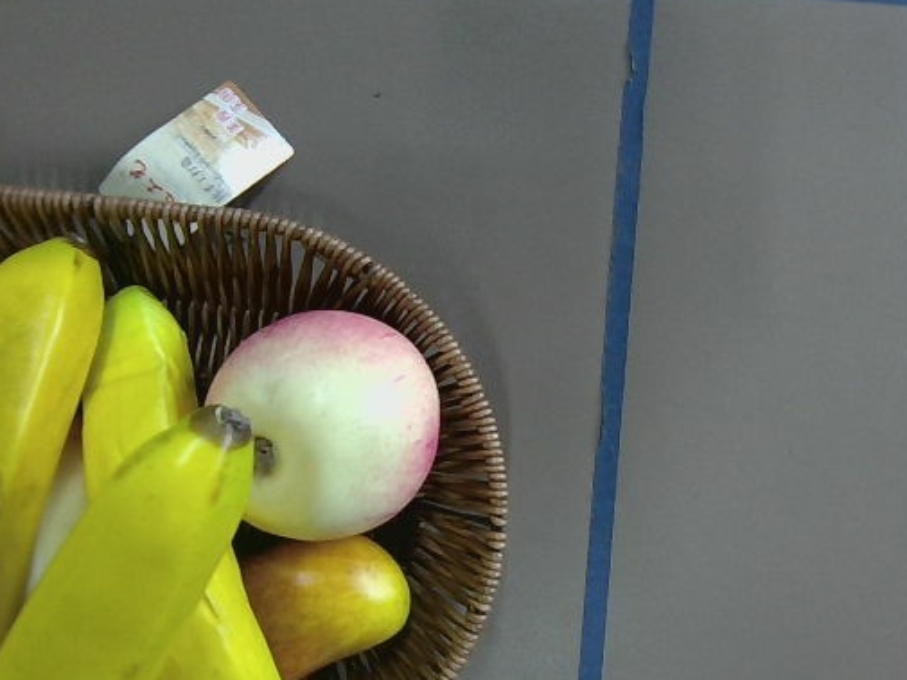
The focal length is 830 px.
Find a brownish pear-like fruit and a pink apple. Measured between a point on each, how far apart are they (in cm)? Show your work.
Brownish pear-like fruit: at (329, 598), depth ≈ 29.9 cm
Pink apple: at (336, 392), depth ≈ 27.6 cm
Offset across the image ≈ 7.5 cm
Depth offset = 29.9 - 27.6 = 2.3 cm
Straight-line distance = sqrt(offset across the image^2 + depth offset^2) = sqrt(7.5^2 + 2.3^2) = 7.8 cm
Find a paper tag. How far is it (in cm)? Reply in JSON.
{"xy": [221, 144], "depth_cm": 34.9}
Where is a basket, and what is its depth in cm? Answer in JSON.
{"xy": [232, 270], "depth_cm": 33.1}
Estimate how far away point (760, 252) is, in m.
0.355
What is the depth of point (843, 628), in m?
0.360
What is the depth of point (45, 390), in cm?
26.7
